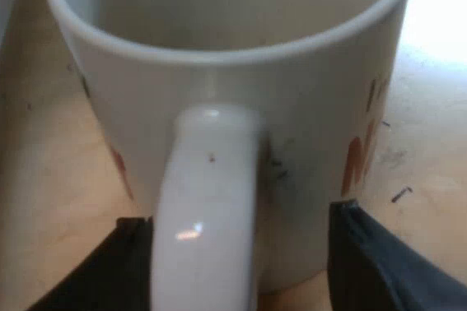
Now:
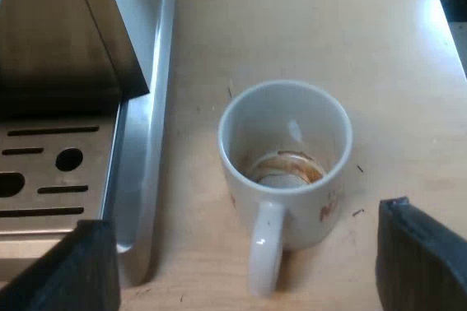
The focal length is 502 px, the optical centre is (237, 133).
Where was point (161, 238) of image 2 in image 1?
out of view
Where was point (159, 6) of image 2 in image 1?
out of view
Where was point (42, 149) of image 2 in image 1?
out of view
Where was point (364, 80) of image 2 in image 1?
hidden
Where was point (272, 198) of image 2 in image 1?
[217, 93]
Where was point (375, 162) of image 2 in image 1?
[405, 110]
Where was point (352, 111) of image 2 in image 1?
hidden
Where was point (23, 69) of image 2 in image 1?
out of view
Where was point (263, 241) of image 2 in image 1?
[198, 215]
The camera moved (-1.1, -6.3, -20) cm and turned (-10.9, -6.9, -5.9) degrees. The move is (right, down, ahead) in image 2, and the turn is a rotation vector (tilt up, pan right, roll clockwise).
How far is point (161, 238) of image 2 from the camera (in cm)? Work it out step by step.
Match in image 1: out of view, so can't triangulate
Depth by eye ≈ 37.4 cm
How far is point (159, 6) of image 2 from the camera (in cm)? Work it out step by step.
Match in image 1: out of view, so can't triangulate
Depth by eye ≈ 43.6 cm
